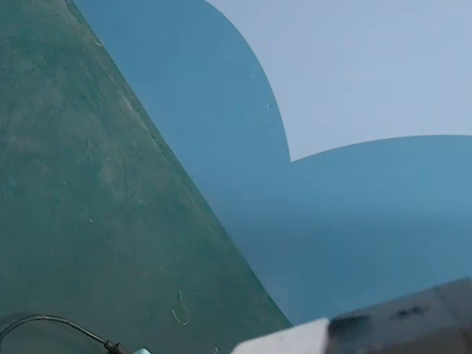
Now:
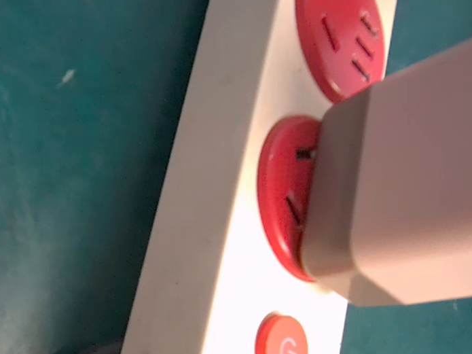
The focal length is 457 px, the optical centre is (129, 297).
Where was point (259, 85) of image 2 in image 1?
out of view
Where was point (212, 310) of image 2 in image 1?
out of view
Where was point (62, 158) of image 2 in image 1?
out of view
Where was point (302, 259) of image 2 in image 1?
out of view
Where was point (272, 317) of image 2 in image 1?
out of view
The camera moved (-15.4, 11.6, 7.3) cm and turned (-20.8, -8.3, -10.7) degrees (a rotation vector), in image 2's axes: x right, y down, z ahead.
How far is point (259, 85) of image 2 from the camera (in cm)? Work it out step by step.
Match in image 1: out of view, so can't triangulate
Depth by eye: about 10.1 cm
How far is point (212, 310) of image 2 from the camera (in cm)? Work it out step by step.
Match in image 1: out of view, so can't triangulate
Depth by eye: about 9.2 cm
